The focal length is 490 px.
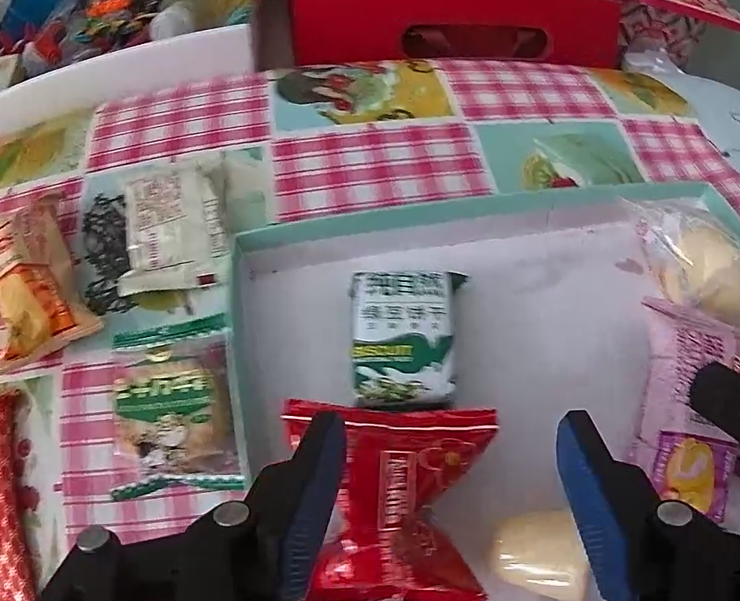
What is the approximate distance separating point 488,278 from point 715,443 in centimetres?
13.6

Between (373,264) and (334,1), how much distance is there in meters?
0.26

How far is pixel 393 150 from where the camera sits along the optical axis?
11.05 inches

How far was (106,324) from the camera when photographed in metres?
0.22

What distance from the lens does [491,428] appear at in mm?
159

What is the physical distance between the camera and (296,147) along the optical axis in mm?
278

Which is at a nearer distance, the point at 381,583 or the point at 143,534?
the point at 381,583

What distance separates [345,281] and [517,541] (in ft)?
0.47

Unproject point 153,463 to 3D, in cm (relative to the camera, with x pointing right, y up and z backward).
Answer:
(-8.8, -6.4, -17.2)

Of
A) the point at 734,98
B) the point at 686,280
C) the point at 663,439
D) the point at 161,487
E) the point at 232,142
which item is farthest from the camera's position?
the point at 734,98

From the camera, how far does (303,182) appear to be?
0.27 metres

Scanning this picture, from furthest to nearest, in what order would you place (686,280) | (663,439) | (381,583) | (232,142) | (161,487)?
1. (232,142)
2. (686,280)
3. (161,487)
4. (663,439)
5. (381,583)

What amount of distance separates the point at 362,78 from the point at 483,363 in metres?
0.21

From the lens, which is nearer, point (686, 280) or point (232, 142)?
point (686, 280)

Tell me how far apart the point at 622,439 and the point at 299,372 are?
0.15 meters

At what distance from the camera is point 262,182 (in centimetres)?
26.6

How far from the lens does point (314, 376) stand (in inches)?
8.35

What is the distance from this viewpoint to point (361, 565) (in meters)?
0.13

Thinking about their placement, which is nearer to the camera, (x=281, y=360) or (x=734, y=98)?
(x=281, y=360)

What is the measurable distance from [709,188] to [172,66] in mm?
386

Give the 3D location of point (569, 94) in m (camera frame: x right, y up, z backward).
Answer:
(0.144, 0.155, -0.315)

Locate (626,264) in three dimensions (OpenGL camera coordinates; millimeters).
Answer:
(143, 21, -245)

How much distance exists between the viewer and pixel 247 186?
264 millimetres
